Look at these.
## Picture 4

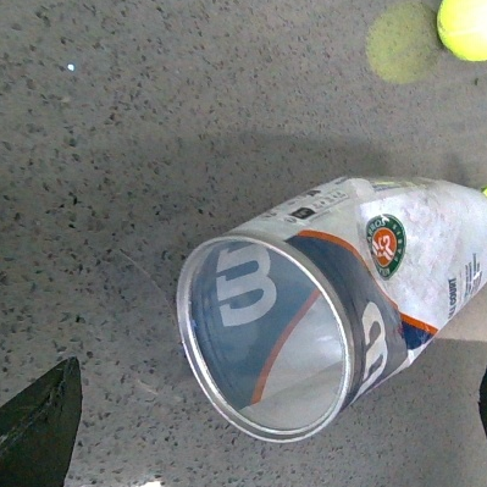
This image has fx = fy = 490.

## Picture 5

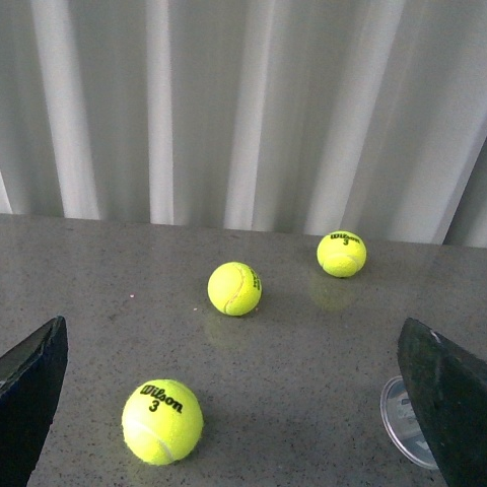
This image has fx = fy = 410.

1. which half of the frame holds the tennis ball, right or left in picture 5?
left
